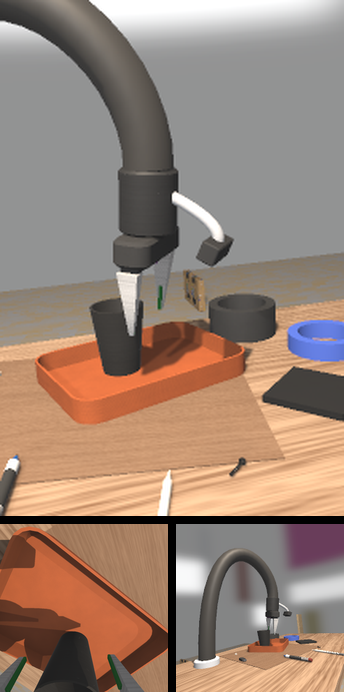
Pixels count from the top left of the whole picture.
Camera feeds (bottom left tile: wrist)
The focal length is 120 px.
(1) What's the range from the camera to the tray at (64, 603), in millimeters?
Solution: 169 mm
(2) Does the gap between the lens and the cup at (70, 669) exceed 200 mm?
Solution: no
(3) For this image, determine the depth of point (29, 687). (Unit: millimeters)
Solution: 261 mm
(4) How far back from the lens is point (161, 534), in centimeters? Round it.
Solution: 14 cm
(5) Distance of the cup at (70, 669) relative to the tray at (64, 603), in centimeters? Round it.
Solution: 9 cm
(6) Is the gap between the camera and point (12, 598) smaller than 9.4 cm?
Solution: no
